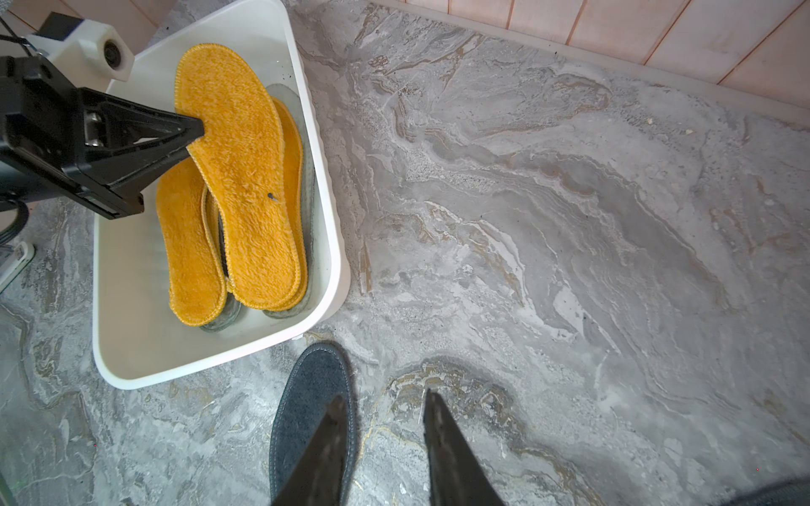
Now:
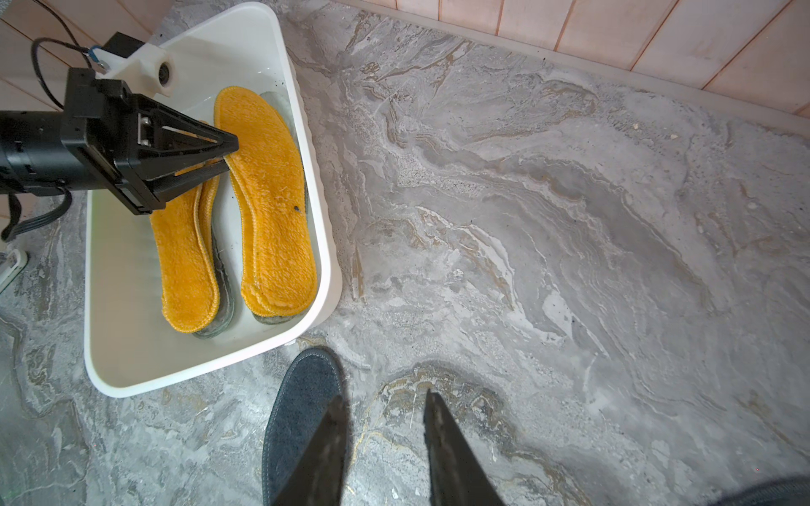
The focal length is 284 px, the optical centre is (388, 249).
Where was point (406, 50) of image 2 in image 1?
[415, 44]
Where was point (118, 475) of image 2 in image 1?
[125, 467]
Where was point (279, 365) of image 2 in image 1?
[287, 360]
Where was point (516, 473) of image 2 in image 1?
[526, 470]
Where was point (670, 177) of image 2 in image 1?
[685, 173]
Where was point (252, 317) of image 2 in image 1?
[258, 311]
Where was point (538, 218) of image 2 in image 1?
[549, 214]
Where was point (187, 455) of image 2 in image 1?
[194, 448]
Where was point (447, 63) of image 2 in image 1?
[457, 56]
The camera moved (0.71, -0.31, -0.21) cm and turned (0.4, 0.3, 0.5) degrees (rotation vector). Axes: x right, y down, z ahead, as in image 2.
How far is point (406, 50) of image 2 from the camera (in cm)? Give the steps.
Match in image 1: (415, 44)
Lens distortion: small, but non-square pixels can throw off triangulation
Depth ≈ 34.1 cm
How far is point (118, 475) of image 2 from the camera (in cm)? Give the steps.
Match in image 1: (125, 467)
Lens distortion: small, but non-square pixels can throw off triangulation
Depth ≈ 30.2 cm
